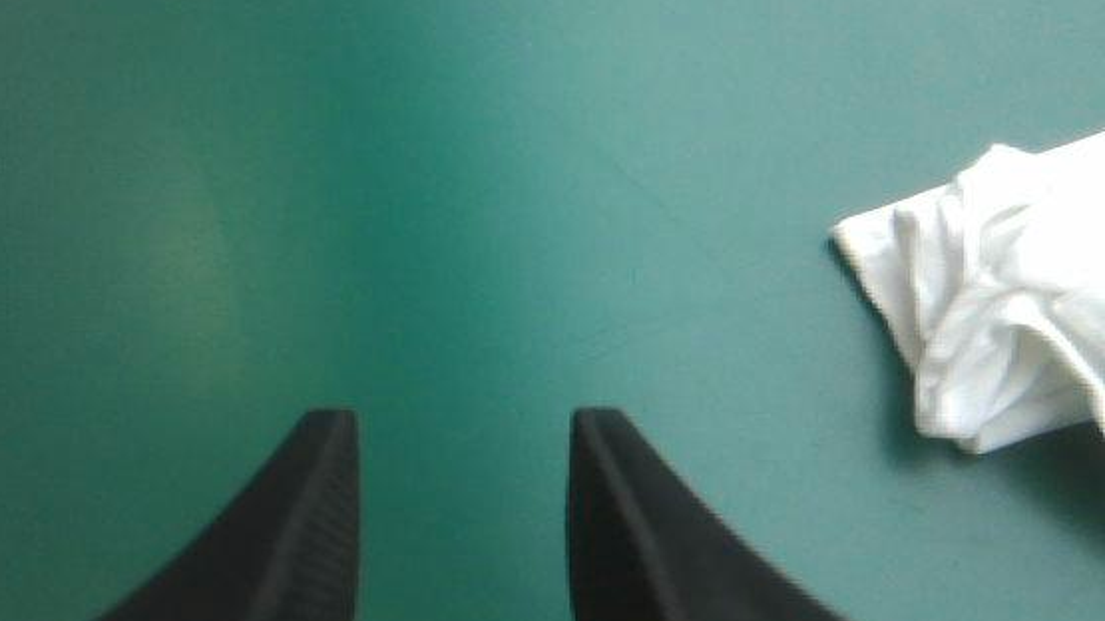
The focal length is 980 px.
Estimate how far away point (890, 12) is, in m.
0.519
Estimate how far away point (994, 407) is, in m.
0.419
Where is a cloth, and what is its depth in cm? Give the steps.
Location: (982, 267)
Opposite edges: (965, 169), (1025, 437)
Apparent span = √((1025 - 965)² + (437 - 169)²) = 275 px
Physical span ≈ 12.6 cm
Depth = focal length × physical span / apparent span = 980 × 12.6 / 275 = 44.9 cm
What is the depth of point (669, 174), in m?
0.496
